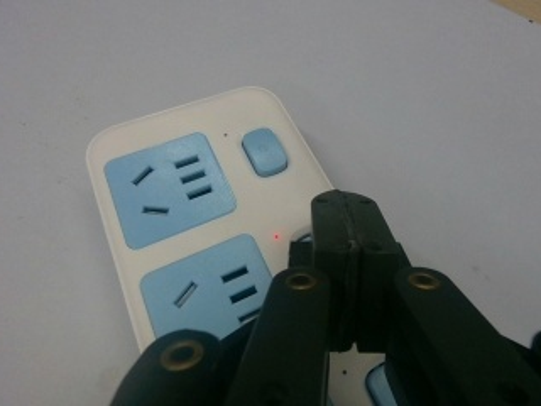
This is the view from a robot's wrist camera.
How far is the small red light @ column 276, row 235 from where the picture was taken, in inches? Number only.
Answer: 4.4
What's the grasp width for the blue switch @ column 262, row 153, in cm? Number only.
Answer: 1.2
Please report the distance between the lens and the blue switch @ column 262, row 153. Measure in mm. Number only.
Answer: 123
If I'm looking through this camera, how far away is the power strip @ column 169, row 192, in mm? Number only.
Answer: 116
